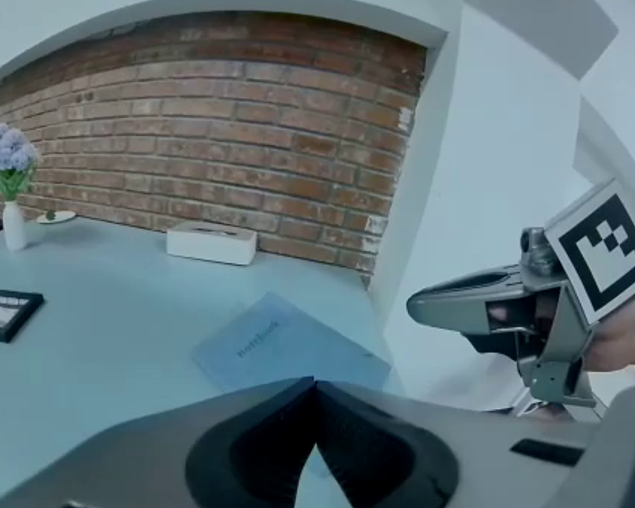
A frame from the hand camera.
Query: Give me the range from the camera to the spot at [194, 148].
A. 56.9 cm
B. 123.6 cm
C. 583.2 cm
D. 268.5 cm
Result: A. 56.9 cm
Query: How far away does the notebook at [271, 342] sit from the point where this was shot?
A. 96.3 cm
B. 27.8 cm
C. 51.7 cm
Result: B. 27.8 cm
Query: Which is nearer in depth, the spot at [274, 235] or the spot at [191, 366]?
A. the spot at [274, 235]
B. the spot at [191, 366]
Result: B. the spot at [191, 366]
